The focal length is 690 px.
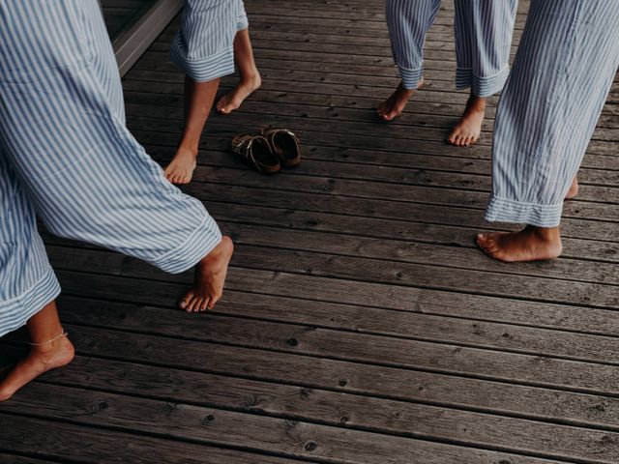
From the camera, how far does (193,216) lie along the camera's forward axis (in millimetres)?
1646

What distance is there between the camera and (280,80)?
294 cm

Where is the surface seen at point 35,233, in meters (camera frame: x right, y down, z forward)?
(-0.63, 0.00, 1.59)

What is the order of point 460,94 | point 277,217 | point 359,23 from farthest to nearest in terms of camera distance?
point 359,23 > point 460,94 > point 277,217

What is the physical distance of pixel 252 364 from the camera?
1.77 meters

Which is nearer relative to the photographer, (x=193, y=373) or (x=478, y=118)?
(x=193, y=373)

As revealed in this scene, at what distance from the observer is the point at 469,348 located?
5.87 ft

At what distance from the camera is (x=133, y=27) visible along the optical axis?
313 cm

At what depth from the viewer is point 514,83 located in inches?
71.7

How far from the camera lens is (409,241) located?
212cm

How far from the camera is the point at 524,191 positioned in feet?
6.28

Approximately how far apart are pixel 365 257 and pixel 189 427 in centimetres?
74

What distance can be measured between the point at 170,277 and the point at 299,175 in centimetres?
62

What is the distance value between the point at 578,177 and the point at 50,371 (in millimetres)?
1790

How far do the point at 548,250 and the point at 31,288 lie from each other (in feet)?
4.64

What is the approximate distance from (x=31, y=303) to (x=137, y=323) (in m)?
0.36

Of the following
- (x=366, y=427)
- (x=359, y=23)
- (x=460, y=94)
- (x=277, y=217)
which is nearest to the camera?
(x=366, y=427)

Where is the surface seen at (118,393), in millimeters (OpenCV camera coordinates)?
(-479, 406, 1718)

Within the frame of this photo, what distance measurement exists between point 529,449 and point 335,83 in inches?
70.7

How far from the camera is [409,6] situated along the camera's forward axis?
232 centimetres

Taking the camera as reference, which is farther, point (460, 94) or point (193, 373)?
point (460, 94)

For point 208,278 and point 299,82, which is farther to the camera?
point 299,82

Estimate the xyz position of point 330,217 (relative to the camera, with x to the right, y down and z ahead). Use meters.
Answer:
(0.07, -0.05, 2.22)
